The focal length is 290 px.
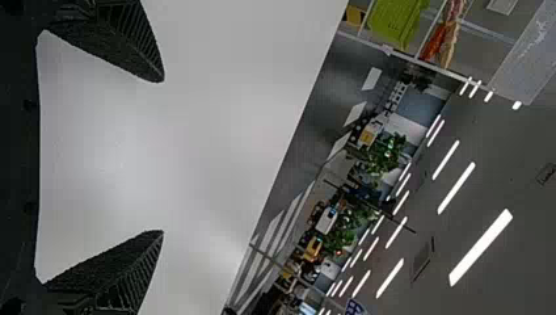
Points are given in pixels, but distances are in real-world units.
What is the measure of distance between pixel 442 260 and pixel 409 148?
6.071 metres

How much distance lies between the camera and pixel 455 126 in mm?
8165

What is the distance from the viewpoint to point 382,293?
20.067ft

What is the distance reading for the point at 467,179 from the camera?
5344mm

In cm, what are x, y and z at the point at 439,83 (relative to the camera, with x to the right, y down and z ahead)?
(580.1, -261.9, 1011.7)

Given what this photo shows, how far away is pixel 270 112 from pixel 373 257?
863.1 cm

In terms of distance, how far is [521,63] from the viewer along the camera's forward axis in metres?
1.256

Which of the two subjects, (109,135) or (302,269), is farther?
(302,269)

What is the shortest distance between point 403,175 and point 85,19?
9692mm

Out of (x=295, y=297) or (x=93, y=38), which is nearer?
(x=93, y=38)

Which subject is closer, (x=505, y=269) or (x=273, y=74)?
(x=273, y=74)

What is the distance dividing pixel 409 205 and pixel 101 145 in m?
8.798

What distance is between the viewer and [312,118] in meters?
3.947

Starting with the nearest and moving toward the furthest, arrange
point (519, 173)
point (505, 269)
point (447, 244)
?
1. point (505, 269)
2. point (519, 173)
3. point (447, 244)

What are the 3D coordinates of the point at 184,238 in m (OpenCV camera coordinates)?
(-0.137, 0.120, 0.413)

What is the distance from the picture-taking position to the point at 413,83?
1020.7 centimetres

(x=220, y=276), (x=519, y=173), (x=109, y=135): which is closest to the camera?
(x=109, y=135)

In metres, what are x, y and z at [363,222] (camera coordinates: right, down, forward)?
(2.571, 1.986, 8.515)

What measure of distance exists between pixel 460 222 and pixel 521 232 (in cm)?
155.6

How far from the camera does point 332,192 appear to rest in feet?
27.967

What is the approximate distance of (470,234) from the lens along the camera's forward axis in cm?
411.9

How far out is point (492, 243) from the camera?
3.451 m

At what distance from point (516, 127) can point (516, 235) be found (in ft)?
7.645
